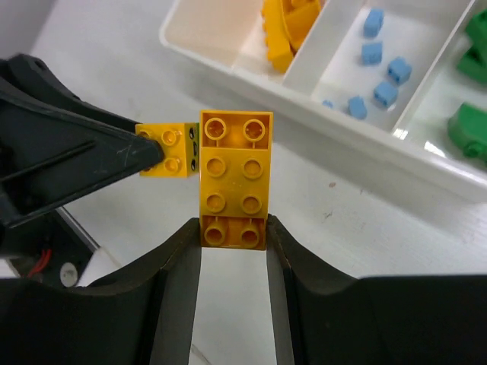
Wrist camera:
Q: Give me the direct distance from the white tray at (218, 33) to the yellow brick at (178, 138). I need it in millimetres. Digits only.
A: 172
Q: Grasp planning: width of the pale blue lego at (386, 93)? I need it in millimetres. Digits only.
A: 19
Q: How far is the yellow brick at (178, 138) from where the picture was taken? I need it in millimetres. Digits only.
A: 166
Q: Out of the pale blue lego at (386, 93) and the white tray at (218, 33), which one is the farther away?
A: white tray
